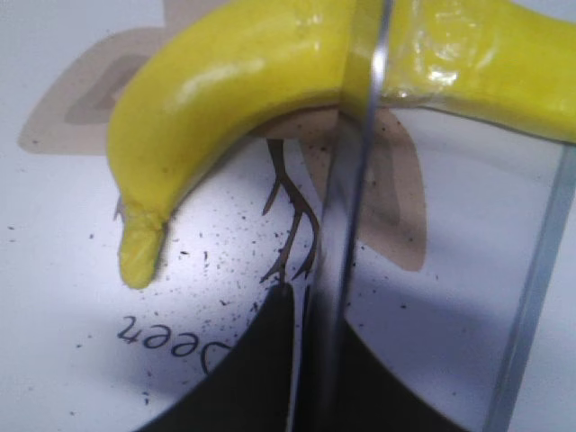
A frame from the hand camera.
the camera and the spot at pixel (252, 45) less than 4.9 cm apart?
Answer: No
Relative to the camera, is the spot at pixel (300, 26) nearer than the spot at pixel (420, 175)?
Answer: Yes
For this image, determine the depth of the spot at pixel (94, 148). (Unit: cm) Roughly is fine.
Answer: Around 14 cm
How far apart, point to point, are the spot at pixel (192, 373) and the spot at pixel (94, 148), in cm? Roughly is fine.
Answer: Around 8 cm
